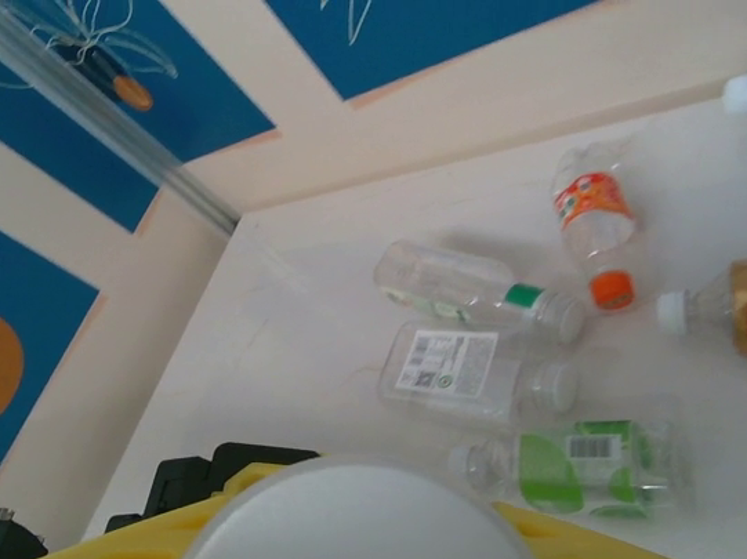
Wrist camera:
**Question:** Using depth, how far is the white label seen at 449,362 from the bottle seen at 437,282? Reply in plain English.
**Answer:** Just about 8.6 centimetres.

**Question:** Tell me the actual length of the bottle seen at 437,282. Reply in plain English.
**Answer:** That's around 20.6 centimetres.

**Question:** Compute the depth of the bottle seen at 437,282 in camera coordinates. Reply in plain English.
**Answer:** That's 50.9 centimetres.

